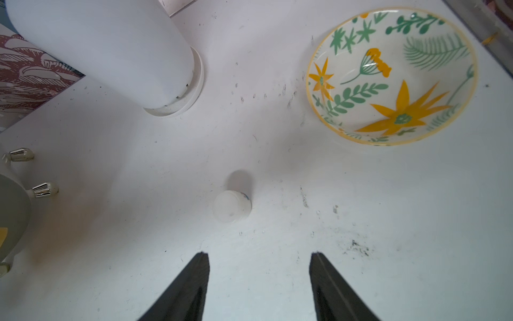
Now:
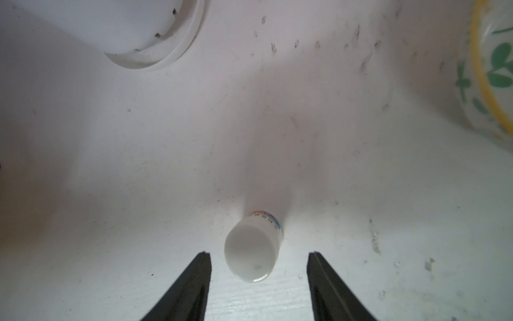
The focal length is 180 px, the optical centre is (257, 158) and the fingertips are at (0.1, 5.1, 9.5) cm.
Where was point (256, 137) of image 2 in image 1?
[233, 148]
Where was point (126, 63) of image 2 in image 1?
[156, 113]
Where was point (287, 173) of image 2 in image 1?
[252, 167]
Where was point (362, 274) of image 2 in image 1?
[300, 223]
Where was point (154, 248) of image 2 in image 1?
[168, 231]
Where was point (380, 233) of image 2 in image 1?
[307, 195]
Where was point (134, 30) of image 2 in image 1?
[164, 94]
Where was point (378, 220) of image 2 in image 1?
[304, 186]
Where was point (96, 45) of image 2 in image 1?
[143, 104]
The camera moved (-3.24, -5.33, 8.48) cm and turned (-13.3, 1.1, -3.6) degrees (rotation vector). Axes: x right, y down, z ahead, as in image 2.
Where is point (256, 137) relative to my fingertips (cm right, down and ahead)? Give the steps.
Same point in image 1: (233, 148)
Lens distortion: small
Without the rotation = (233, 148) rotated by (13.3, -1.1, 3.6) degrees = (230, 103)
Disparity in y = 103 - 137 = -34 px
Pixels from centre = 103 - 158 = -55 px
Depth = (focal length · move down - pixels from centre · move ahead) / disparity = (180 · (-5.33) - (-55) · 8.48) / (-34) = (-959.4 - (-466.4)) / (-34) = -493 / (-34) = 14.5 cm
Right of the camera = (x - centre x) · depth / focal length = (256 - 257) · 14.5 / 180 = -0.1 cm
Down from the camera = (y - centre y) · depth / focal length = (137 - 158) · 14.5 / 180 = -1.7 cm
From the fingertips = (right, down, depth) - fingertips = (-0.1, -1.7, 14.5) - (0.1, 5.1, 9.5) = (-0.2, -6.8, 5.0) cm
Between the fingers? no
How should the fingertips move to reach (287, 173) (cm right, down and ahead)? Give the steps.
Same point in image 1: (252, 167)
Lens distortion: small
Without the rotation = (252, 167) rotated by (13.3, -1.1, 3.6) degrees = (249, 124)
Disparity in y = 124 - 173 = -49 px
Pixels from centre = 124 - 158 = -34 px
Depth = (focal length · move down - pixels from centre · move ahead) / disparity = (180 · (-5.33) - (-34) · 8.48) / (-49) = (-959.4 - (-288.32)) / (-49) = -671.08 / (-49) = 13.7 cm
Right of the camera = (x - centre x) · depth / focal length = (287 - 257) · 13.7 / 180 = 2.3 cm
Down from the camera = (y - centre y) · depth / focal length = (173 - 158) · 13.7 / 180 = 1.1 cm
From the fingertips = (right, down, depth) - fingertips = (2.3, 1.1, 13.7) - (0.1, 5.1, 9.5) = (2.2, -4.0, 4.2) cm
Between the fingers? no
